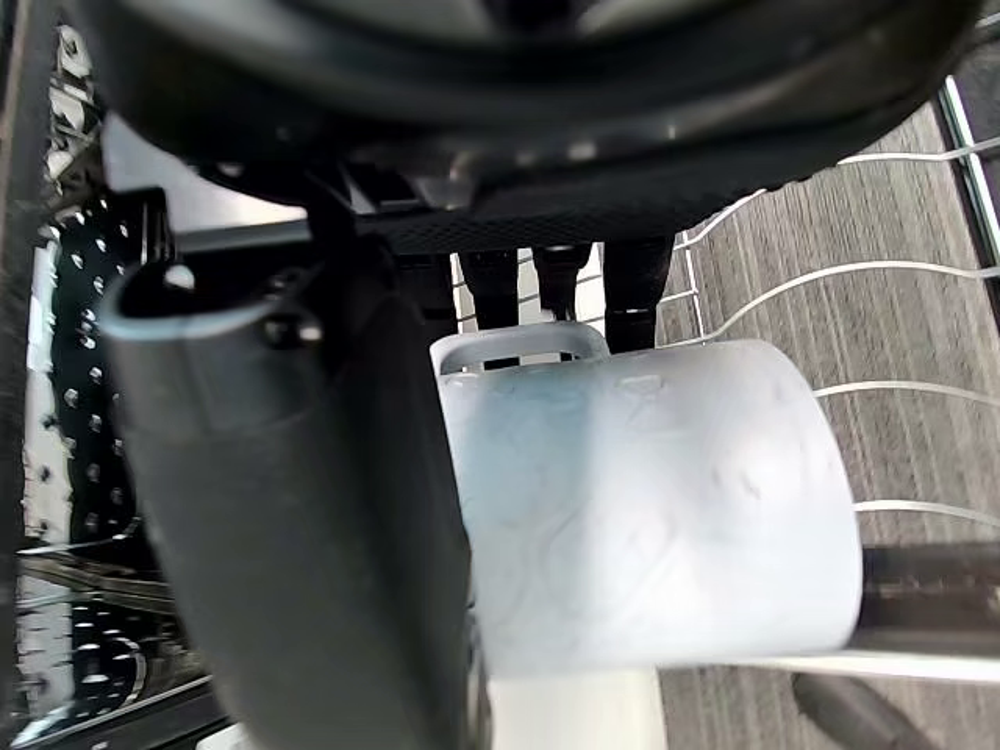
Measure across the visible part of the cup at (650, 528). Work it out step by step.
Real size ≈ 5.6 cm
Edge pixels: (639, 352), (660, 666)
Size in the image = √((660 - 639)² + (666 - 352)²) = 315 px
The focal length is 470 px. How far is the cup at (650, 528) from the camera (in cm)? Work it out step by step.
Depth = focal length × real size / size in the image = 470 × 5.6 / 315 = 8.4 cm
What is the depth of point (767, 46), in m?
0.040
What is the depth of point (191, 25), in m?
0.039
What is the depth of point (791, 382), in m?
0.087
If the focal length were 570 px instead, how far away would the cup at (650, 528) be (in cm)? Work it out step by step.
Depth = focal length × real size / size in the image = 570 × 5.6 / 315 = 10.1 cm
